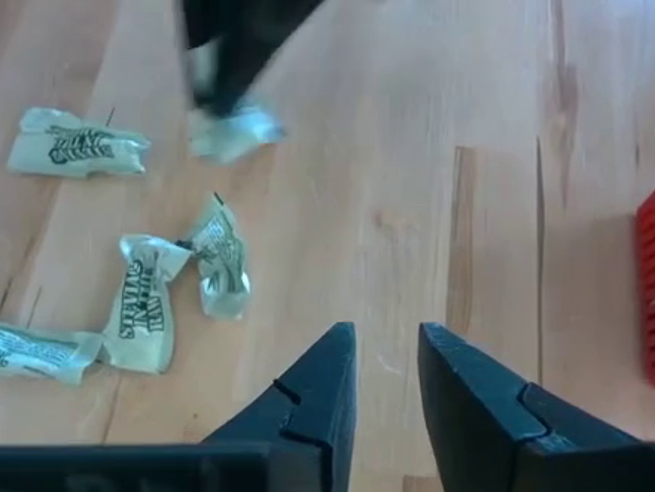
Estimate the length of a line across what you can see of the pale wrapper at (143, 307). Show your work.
Real span ≈ 5.4 cm
Edges: (132, 370), (157, 238)
Span in pixels = sqrt((157 - 132)^2 + (370 - 238)^2) = 134 px
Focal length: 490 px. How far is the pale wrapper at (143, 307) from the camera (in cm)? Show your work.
Depth = focal length * real span / span in pixels = 490 * 5.4 / 134 = 19.7 cm
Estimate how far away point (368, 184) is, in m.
0.230
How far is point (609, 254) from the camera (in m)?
0.235
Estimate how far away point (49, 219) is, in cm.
20.6
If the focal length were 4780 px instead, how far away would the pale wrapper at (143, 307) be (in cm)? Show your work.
Depth = focal length * real span / span in pixels = 4780 * 5.4 / 134 = 192.6 cm
